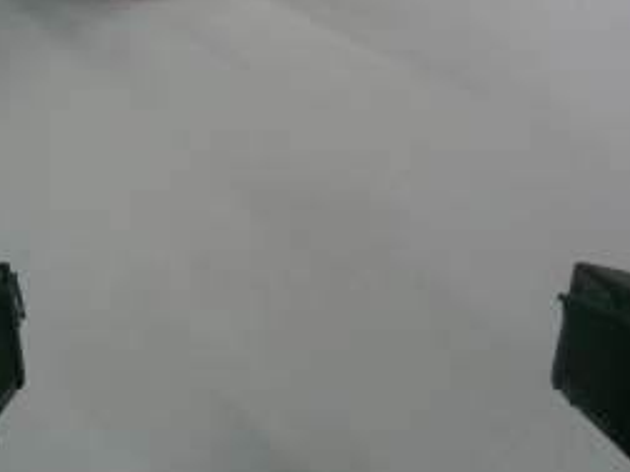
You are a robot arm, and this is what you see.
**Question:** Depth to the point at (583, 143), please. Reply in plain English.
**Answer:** Relative to the camera, the point at (583, 143) sits at a depth of 0.272 meters.

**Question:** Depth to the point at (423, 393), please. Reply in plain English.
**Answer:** Relative to the camera, the point at (423, 393) sits at a depth of 0.183 meters.

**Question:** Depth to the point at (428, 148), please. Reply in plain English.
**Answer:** Relative to the camera, the point at (428, 148) sits at a depth of 0.257 meters.

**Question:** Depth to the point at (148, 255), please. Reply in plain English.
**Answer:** Relative to the camera, the point at (148, 255) sits at a depth of 0.201 meters.

